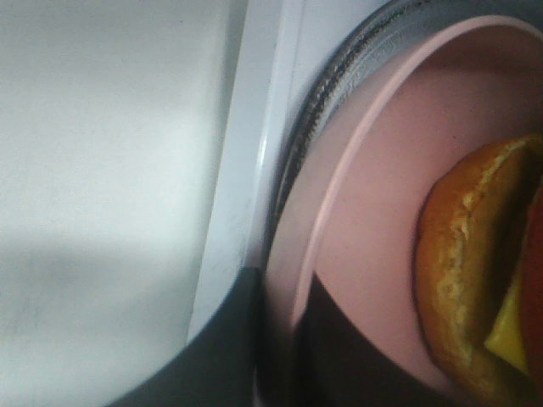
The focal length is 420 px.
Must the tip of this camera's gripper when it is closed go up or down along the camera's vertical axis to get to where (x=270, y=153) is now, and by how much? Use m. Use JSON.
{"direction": "up", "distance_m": 0.042}

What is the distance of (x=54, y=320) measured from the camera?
147mm

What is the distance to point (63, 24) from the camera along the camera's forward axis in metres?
0.146

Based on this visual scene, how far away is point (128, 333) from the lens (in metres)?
0.161

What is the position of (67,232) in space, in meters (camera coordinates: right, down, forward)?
(-0.071, 0.016, 0.148)

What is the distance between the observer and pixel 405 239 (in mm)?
162

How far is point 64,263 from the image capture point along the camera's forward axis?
0.148 metres

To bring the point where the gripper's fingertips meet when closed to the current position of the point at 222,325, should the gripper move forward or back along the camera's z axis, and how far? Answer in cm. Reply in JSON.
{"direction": "back", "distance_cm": 3.5}

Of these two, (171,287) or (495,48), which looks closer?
(495,48)

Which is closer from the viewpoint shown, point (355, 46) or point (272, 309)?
point (272, 309)

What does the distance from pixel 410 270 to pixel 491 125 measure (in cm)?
6.7

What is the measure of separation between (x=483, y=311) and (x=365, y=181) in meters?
0.059

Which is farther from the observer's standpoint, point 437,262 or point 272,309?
point 437,262

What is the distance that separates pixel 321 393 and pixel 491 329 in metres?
0.106

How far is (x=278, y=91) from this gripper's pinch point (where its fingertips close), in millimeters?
64

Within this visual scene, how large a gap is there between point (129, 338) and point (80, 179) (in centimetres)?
6.3

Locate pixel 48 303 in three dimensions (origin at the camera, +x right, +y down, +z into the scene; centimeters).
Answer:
(-7.6, 4.0, 14.6)

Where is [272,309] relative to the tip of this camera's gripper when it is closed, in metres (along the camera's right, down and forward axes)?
(0.000, -0.004, -0.025)

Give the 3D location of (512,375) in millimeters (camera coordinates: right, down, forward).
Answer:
(83, 65, 147)

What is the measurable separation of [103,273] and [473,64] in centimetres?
15.3

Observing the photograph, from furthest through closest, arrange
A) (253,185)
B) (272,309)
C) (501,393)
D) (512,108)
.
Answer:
(512,108) > (501,393) > (253,185) > (272,309)

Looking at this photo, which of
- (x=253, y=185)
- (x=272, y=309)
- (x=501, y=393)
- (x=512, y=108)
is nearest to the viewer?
(x=272, y=309)

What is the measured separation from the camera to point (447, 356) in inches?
5.88

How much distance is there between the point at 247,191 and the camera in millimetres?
127

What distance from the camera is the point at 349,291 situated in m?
0.148

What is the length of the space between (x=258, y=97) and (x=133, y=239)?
0.073 metres

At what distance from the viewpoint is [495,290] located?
0.482ft
